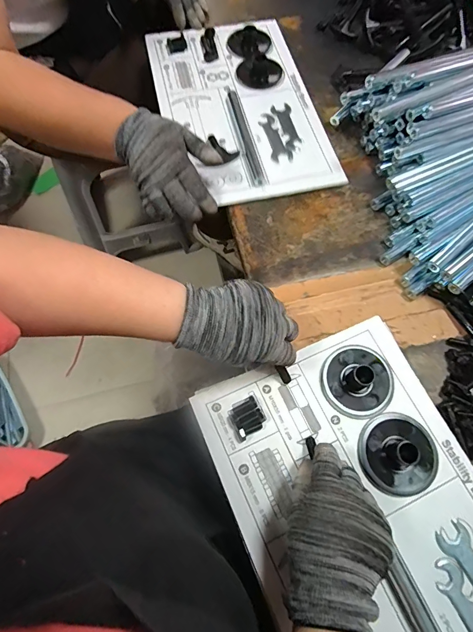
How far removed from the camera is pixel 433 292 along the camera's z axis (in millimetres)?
442

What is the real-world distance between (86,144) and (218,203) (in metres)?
0.202

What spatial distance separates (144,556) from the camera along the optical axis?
0.202 m

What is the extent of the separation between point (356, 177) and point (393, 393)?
302mm

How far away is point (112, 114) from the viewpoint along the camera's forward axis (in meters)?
0.485

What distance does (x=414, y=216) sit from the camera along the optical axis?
0.458m

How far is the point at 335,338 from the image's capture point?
406 millimetres

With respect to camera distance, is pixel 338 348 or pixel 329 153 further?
pixel 329 153

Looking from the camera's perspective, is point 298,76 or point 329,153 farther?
point 298,76

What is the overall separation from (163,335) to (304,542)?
18.9 centimetres

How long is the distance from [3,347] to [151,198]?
0.266m

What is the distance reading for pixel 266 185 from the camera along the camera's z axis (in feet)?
1.655

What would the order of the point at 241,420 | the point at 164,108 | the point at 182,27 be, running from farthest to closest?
1. the point at 182,27
2. the point at 164,108
3. the point at 241,420

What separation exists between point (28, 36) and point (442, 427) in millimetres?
779

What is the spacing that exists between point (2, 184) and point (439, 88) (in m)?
1.460

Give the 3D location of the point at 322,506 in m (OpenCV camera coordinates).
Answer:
(0.064, 0.141, 0.280)

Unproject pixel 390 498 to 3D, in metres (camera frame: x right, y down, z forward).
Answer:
(0.143, 0.169, 0.350)

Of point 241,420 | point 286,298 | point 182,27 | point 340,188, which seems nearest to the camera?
point 241,420

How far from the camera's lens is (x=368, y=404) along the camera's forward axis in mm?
379

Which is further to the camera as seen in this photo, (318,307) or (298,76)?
(298,76)

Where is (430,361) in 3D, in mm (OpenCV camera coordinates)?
(214, 50, 416)

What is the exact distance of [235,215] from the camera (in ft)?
1.607

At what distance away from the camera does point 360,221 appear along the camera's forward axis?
1.611 ft
